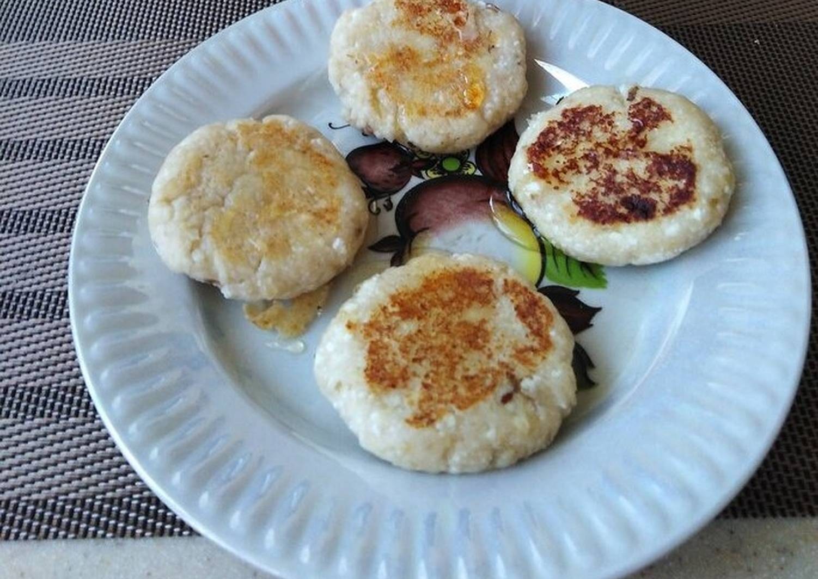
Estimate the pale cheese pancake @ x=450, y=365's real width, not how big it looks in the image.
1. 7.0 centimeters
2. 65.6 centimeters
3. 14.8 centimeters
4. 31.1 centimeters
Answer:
1
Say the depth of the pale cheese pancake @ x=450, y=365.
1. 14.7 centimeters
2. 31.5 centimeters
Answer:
2
